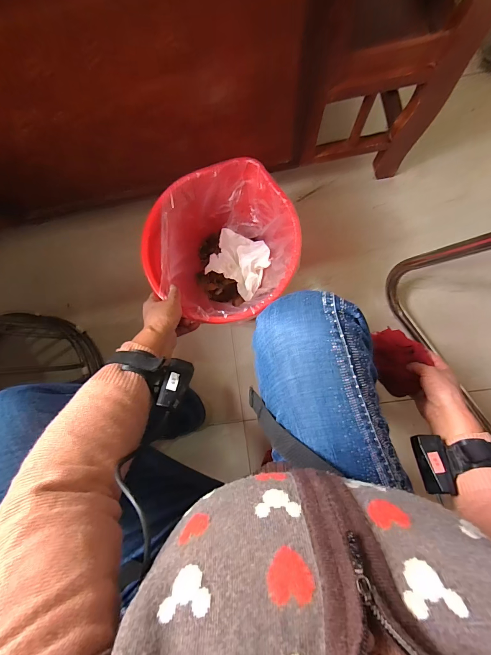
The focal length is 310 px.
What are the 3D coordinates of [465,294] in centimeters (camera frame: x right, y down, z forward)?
(51.9, -7.7, 73.6)

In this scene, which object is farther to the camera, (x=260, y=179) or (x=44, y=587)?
(x=260, y=179)

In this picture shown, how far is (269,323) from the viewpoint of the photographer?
0.341 metres

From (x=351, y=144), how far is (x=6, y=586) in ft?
2.555

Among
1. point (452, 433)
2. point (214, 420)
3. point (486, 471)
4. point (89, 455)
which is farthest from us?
point (214, 420)

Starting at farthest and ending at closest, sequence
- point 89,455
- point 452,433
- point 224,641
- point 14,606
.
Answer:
point 452,433 > point 89,455 > point 14,606 > point 224,641

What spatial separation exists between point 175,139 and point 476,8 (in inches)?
17.79

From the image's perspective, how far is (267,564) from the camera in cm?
17.8

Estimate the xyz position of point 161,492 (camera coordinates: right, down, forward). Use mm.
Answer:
(-124, 241, 457)

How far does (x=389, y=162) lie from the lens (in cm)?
72.0

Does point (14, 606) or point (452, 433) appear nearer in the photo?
point (14, 606)

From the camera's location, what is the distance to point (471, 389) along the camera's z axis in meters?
0.756

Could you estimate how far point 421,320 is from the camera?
81.9 cm

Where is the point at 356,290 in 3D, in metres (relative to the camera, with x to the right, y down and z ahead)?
(0.288, -0.097, 0.807)

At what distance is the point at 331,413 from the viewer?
12.98 inches

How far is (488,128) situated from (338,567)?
42.27 inches

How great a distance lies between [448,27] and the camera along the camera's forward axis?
0.449 meters

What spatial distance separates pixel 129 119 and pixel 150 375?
1.317 ft

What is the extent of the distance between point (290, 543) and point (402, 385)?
417mm

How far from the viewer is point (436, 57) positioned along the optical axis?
47.2cm

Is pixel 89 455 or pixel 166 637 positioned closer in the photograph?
pixel 166 637

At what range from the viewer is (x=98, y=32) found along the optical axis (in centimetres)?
36.0

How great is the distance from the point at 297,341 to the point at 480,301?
630 millimetres
